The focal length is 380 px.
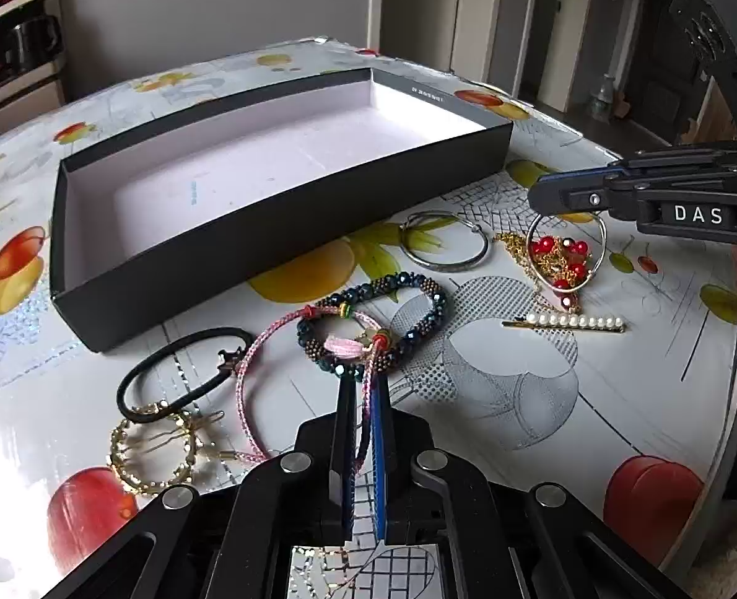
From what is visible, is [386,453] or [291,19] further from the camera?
[291,19]

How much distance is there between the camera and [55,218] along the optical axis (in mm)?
151

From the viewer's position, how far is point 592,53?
2.399 metres

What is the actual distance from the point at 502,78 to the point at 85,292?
2.645 m

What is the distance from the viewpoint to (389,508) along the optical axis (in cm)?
7.0

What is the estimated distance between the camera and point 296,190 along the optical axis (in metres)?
0.163

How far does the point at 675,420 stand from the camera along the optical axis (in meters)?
0.130

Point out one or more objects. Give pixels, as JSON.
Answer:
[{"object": "beaded bracelet", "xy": [402, 293]}, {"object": "pink cord bracelet", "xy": [266, 342]}, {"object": "gold-and-red chain bracelet", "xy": [560, 259]}]

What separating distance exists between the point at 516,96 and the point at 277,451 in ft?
9.287

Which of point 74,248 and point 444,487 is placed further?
point 74,248

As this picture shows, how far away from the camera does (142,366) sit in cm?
14.1

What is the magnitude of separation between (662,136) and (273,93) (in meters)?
4.108

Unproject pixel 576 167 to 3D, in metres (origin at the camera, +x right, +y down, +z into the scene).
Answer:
(0.186, -0.117, 0.290)

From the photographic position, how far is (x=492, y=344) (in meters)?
0.160

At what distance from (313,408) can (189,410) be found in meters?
0.050

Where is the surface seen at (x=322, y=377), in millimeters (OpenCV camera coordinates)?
(-18, 30, 146)

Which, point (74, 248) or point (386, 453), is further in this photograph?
point (74, 248)

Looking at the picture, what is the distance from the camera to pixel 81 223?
0.204 meters
